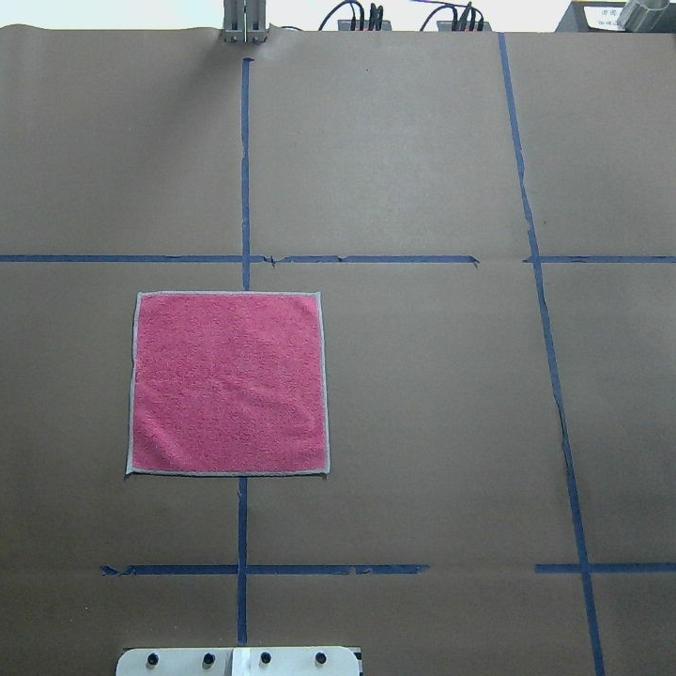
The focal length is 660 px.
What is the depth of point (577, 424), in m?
0.82
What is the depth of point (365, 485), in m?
0.79
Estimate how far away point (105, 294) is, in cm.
88.0
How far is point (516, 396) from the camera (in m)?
0.83
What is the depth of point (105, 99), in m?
0.99
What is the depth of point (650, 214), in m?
0.93
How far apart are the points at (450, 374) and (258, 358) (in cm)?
24.8
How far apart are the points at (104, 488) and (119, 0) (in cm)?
90.2
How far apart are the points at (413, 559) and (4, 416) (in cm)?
52.5
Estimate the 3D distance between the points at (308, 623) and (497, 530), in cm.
24.7
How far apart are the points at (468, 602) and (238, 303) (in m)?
0.45
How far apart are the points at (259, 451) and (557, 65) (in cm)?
76.2
